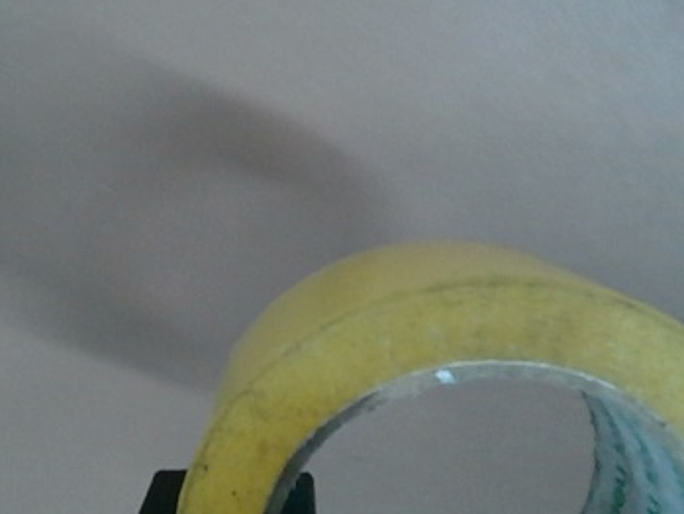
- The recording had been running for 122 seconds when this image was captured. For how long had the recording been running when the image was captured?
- 122 seconds
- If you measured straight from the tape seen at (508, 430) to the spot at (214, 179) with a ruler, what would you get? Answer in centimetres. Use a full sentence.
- The spot at (214, 179) lies at a distance from the tape seen at (508, 430) of about 16.4 cm.
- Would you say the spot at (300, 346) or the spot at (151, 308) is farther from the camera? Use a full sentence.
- Comparing the spot at (300, 346) with the spot at (151, 308), the object at greater depth is the spot at (151, 308).
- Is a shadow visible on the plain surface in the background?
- Yes, a soft shadow is visible on the surface.
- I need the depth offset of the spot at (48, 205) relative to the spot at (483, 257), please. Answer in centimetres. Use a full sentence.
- In this image, the spot at (48, 205) is behind the spot at (483, 257) by roughly 12.4 cm.
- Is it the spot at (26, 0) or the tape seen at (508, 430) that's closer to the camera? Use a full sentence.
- Of the spot at (26, 0) and the tape seen at (508, 430), the shallower in depth is the spot at (26, 0).
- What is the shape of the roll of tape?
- A circular ring
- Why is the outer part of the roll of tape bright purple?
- It is yellow, not purple.
